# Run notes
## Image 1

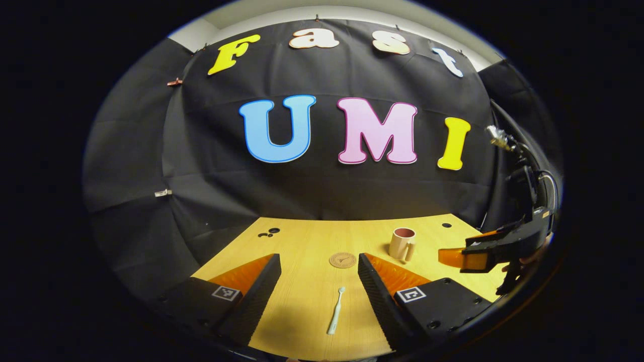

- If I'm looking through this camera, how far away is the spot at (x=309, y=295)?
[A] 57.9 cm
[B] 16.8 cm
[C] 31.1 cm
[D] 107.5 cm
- C
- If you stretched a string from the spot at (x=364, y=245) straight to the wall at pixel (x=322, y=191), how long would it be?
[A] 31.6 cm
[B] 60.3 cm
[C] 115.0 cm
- A
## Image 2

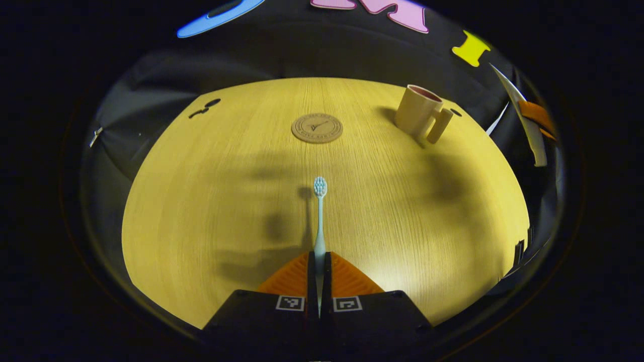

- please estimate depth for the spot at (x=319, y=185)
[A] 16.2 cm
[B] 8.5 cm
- A
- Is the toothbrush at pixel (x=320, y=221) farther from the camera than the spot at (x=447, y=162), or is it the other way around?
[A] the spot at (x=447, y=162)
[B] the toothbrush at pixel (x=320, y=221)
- A
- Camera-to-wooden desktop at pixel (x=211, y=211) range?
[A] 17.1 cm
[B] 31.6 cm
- A
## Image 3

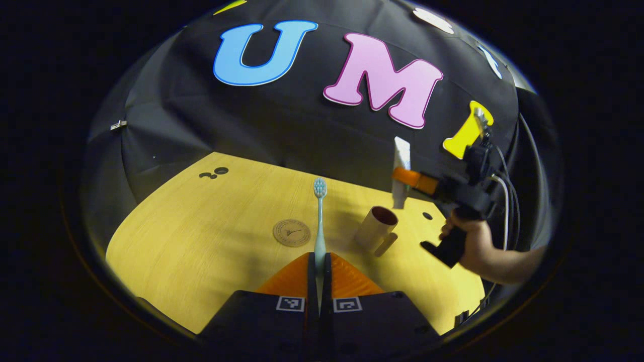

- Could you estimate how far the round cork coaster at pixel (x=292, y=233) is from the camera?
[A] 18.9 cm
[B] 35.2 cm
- B
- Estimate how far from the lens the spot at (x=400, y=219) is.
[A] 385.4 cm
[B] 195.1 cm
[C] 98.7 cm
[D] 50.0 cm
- D
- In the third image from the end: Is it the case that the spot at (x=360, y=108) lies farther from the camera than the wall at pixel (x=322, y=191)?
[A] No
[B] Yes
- A
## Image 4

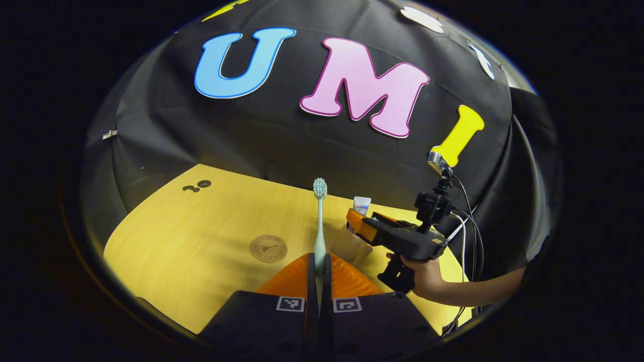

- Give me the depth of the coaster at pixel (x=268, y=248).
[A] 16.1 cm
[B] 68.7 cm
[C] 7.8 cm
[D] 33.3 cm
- D
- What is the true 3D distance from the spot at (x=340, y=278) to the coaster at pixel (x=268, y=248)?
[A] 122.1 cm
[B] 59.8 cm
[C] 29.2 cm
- C
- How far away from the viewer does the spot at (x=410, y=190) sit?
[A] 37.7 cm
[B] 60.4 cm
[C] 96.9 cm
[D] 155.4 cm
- B
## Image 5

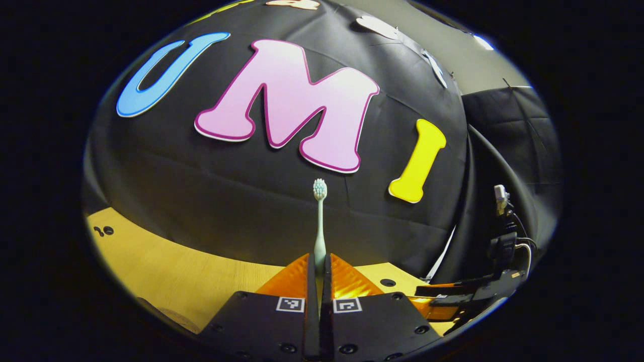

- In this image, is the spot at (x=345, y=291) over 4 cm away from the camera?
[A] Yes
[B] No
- A
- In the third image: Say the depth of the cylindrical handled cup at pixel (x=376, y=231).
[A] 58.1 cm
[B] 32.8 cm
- B
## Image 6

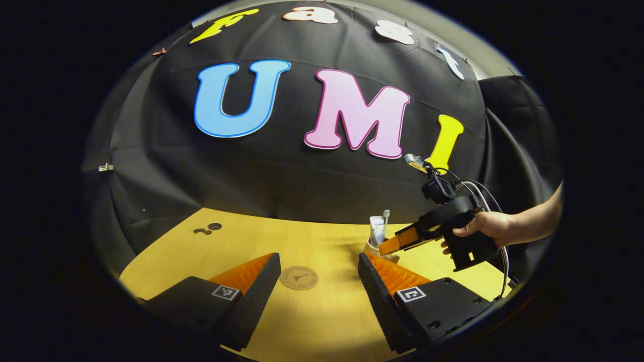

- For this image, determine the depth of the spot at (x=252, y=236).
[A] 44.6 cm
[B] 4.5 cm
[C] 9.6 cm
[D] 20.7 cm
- A
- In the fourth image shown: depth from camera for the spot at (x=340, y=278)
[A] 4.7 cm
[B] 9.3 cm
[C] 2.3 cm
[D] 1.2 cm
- B
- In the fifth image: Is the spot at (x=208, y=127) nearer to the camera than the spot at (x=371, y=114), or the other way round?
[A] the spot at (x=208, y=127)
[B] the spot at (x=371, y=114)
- A
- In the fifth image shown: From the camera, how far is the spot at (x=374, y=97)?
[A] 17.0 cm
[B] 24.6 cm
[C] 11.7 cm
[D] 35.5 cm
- D
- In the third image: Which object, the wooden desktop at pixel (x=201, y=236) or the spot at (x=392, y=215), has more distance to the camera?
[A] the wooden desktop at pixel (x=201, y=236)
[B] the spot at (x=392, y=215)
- B
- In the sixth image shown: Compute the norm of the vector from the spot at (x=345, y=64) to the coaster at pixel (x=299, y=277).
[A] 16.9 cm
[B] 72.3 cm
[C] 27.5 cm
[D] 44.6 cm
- B
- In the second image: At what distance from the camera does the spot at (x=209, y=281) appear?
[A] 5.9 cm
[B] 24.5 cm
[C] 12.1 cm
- C
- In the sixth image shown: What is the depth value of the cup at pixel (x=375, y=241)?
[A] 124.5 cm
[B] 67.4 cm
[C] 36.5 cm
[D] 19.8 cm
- C
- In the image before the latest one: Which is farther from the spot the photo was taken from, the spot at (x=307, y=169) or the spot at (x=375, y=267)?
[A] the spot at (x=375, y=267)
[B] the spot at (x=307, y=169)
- A
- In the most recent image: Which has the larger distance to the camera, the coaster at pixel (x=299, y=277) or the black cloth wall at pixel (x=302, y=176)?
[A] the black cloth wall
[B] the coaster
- A
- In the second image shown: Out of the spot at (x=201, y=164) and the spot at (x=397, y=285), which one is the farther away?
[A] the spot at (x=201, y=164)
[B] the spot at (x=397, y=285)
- A
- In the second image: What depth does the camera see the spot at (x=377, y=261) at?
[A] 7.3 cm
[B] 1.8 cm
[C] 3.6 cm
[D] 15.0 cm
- D
